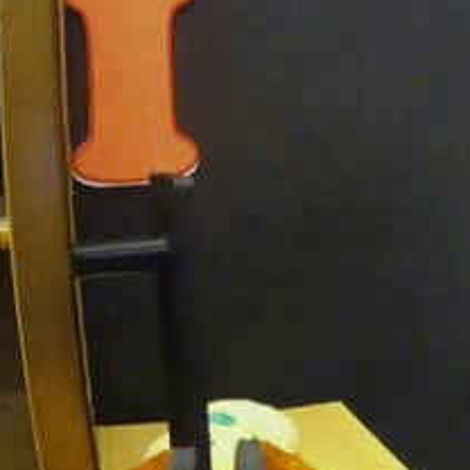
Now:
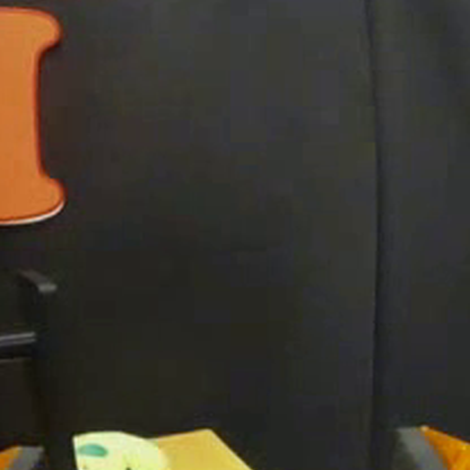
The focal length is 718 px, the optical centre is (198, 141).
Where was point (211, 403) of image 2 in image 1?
[346, 373]
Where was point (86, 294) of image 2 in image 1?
[222, 257]
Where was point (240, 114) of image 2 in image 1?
[381, 74]
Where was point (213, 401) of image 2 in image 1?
[348, 370]
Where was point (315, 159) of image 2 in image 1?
[458, 121]
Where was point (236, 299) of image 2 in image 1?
[375, 265]
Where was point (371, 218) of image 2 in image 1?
out of view
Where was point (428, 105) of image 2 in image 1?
out of view
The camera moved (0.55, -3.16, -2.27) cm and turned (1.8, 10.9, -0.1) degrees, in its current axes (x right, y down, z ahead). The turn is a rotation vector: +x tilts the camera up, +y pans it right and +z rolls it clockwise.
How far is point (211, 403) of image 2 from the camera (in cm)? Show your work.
In image 1: (346, 373)
Lens distortion: too large to triangulate
Depth ≈ 105.4 cm
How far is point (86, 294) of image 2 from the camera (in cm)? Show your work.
In image 1: (222, 257)
Lens distortion: too large to triangulate
Depth ≈ 101.5 cm
